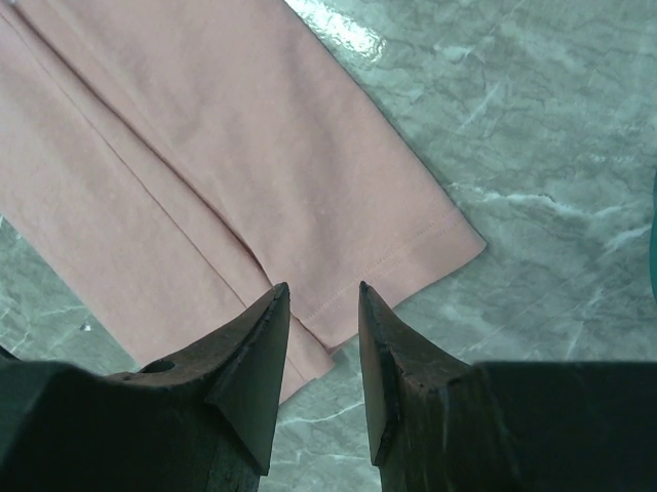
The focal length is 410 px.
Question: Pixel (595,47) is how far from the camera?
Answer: roughly 17.9 cm

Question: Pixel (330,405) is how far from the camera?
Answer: roughly 26.3 cm

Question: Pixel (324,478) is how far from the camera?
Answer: roughly 28.0 cm

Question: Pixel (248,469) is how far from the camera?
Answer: roughly 9.0 cm

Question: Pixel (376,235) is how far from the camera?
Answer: roughly 22.6 cm

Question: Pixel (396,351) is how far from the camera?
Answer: roughly 8.5 cm

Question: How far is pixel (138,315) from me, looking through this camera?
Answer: roughly 28.5 cm

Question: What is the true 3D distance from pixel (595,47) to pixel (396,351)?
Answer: roughly 17.8 cm

